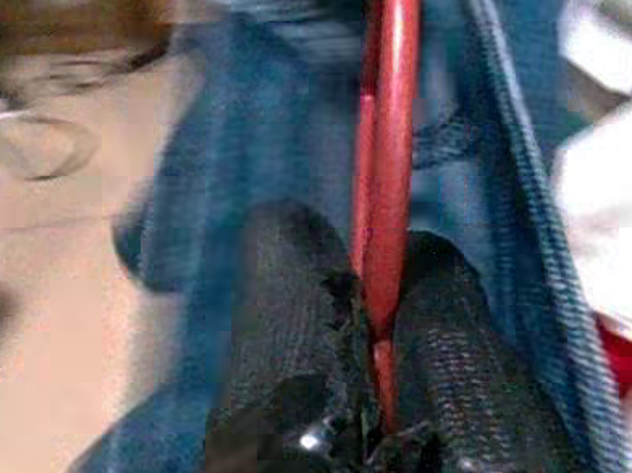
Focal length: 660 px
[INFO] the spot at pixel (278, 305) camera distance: 6.9 cm.
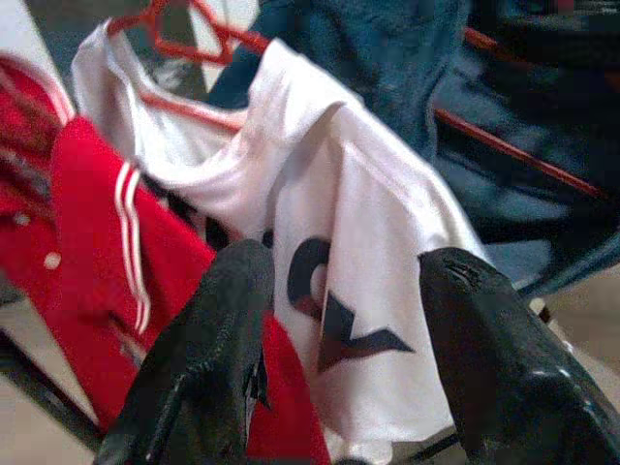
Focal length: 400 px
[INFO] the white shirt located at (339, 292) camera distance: 23.8 cm.
